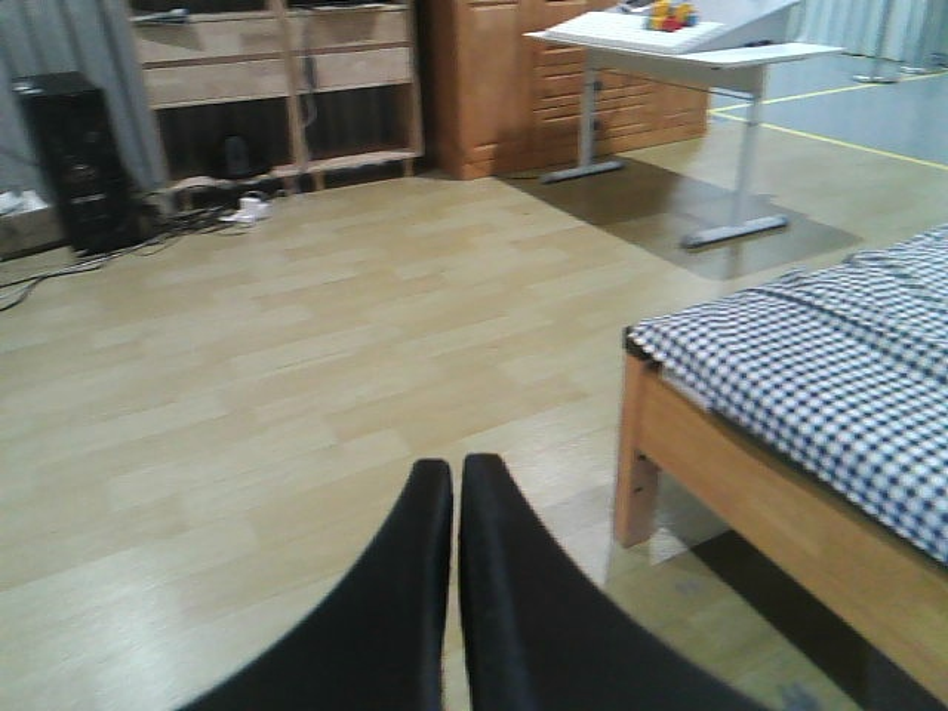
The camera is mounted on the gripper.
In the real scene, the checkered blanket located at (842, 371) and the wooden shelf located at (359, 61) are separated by 278 centimeters, point to point.
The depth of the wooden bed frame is 87 centimeters.
